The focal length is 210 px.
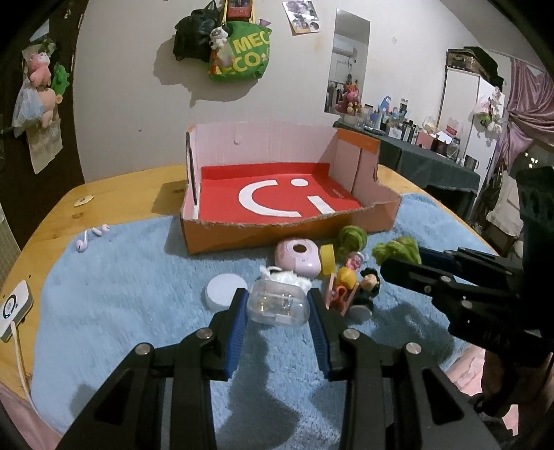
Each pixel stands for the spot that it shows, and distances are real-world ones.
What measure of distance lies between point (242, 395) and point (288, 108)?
4.782 ft

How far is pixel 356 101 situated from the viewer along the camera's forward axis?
118.3 cm

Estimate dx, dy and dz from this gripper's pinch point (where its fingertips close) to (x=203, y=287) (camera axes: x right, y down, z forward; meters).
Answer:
(-0.069, 0.009, 0.057)

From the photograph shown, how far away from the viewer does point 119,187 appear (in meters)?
0.365

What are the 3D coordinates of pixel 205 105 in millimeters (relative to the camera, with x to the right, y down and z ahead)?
(-441, -823, 1052)

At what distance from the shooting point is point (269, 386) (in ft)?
0.403

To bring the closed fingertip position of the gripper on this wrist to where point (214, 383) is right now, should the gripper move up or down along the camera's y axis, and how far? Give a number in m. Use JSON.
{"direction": "down", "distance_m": 0.066}

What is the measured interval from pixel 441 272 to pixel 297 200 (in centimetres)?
25.2

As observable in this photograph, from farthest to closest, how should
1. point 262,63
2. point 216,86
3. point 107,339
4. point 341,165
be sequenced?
point 216,86 > point 262,63 > point 341,165 > point 107,339

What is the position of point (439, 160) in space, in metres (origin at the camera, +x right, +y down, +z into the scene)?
(0.989, -0.492, 0.954)

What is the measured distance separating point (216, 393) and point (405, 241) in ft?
0.584

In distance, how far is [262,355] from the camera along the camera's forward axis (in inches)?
5.60

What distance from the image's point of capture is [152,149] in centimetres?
110.9

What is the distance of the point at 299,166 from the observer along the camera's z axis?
0.407 m

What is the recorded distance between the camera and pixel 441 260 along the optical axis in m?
0.131

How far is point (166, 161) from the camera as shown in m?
1.191

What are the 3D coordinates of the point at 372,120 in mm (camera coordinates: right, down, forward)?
(639, -807, 1160)

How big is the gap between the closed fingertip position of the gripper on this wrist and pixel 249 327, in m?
0.052

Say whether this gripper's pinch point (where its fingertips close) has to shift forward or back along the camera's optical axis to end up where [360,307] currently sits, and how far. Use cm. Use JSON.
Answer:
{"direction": "forward", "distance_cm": 3.5}

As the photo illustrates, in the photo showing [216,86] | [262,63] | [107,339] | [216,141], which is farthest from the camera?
[216,86]

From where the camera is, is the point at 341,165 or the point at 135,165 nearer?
the point at 341,165

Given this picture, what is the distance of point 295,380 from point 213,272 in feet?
0.417

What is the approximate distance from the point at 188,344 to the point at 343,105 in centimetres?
162.5

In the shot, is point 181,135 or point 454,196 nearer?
point 181,135

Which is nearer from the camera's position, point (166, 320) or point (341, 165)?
point (166, 320)

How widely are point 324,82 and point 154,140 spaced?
1.181 m

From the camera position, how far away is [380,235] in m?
0.279
